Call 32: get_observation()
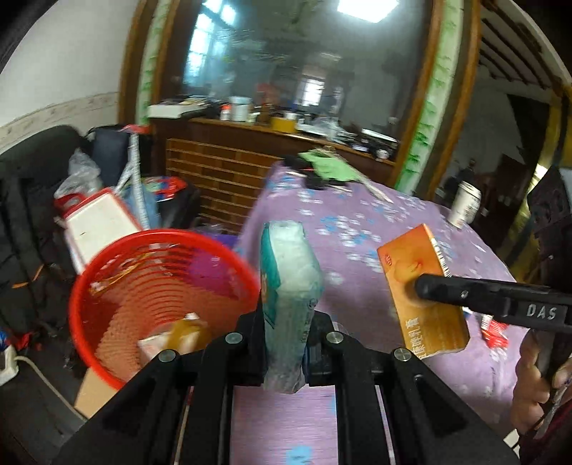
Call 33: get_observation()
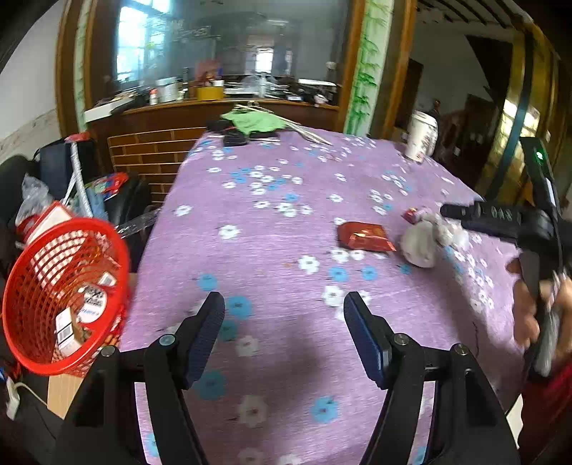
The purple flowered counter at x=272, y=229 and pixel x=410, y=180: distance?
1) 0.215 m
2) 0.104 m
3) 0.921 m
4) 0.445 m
4
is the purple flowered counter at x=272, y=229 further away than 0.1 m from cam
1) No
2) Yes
2
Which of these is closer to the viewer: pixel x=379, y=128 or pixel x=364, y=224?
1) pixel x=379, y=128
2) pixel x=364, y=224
2
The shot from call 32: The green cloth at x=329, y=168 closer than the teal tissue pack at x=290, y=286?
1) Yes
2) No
2
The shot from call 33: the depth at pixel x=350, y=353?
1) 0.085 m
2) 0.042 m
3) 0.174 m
3
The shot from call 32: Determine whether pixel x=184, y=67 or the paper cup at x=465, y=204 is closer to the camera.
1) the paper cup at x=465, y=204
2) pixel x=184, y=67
1
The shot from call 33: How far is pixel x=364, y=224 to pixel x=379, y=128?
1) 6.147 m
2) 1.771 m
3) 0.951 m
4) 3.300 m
3
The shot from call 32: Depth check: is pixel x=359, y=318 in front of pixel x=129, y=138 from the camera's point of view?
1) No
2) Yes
2
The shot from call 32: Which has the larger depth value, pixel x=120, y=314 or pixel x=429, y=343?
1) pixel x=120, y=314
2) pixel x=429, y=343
1
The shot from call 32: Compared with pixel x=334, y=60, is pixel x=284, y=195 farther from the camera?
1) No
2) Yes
1
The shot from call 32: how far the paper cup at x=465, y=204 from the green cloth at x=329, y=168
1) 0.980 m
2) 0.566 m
2
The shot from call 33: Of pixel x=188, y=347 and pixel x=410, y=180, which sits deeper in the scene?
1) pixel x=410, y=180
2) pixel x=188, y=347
1
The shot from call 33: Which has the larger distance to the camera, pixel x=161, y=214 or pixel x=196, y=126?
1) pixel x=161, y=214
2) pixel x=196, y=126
2
